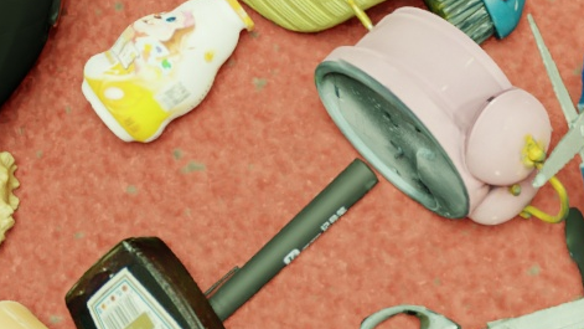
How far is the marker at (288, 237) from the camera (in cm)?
68.2
